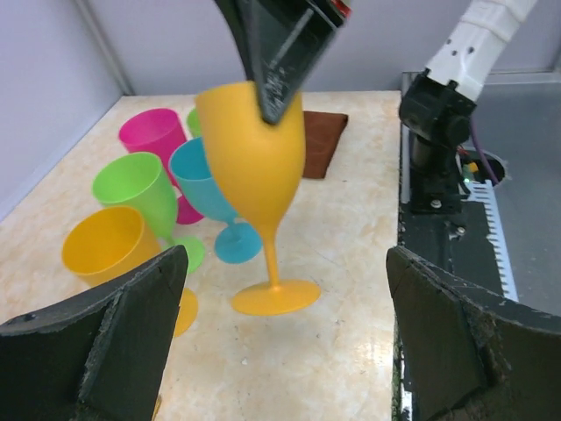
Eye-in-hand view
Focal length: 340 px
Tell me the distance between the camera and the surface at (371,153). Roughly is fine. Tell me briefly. The depth is 597 millimeters.
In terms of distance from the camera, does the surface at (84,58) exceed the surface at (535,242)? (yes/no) Yes
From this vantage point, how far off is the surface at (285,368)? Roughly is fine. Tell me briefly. Approximately 382 millimeters.
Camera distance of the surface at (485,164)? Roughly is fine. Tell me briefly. It's roughly 531 millimeters from the lens.
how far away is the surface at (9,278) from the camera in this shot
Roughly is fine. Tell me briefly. That's 533 millimeters.
